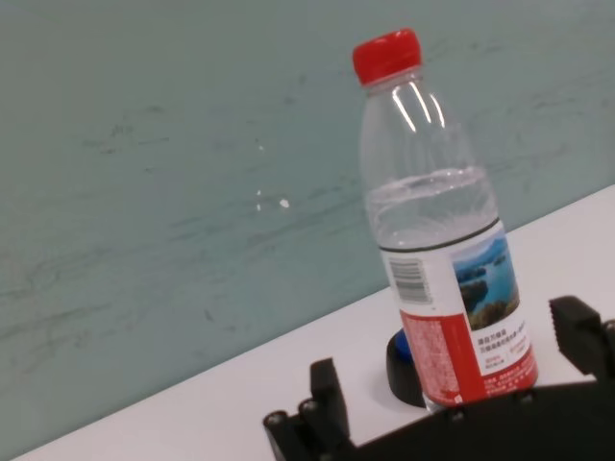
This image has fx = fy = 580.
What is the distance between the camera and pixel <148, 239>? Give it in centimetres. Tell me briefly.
The camera is 52.0 centimeters from pixel <148, 239>.
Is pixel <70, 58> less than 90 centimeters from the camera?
Yes.
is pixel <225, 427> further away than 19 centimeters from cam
Yes.
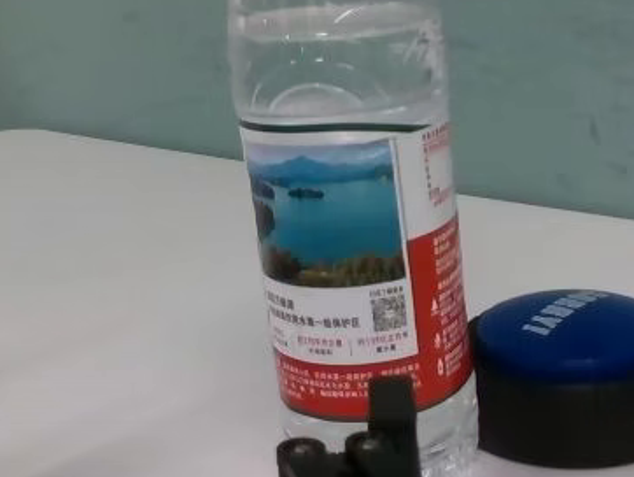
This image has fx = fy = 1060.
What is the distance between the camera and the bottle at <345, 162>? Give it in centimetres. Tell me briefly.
The camera is 29.0 centimeters from the bottle at <345, 162>.
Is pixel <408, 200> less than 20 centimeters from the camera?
No.
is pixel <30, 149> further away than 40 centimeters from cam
Yes.
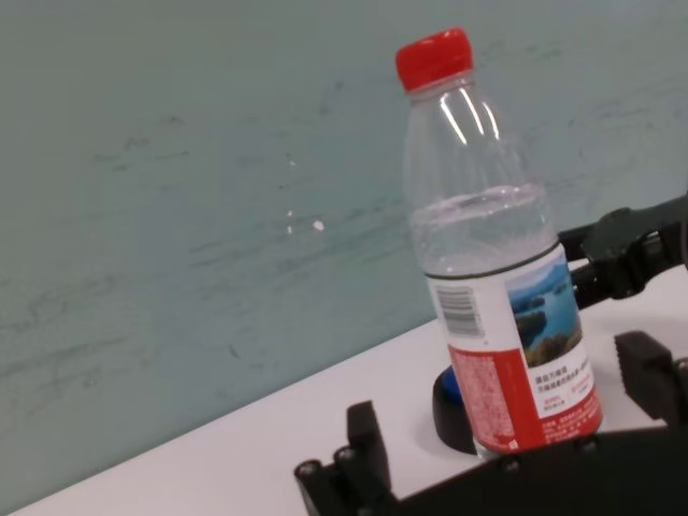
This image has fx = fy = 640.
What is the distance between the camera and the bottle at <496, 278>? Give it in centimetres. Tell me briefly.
The camera is 27.7 centimeters from the bottle at <496, 278>.
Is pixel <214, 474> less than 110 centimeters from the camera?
Yes.
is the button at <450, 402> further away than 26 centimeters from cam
Yes.
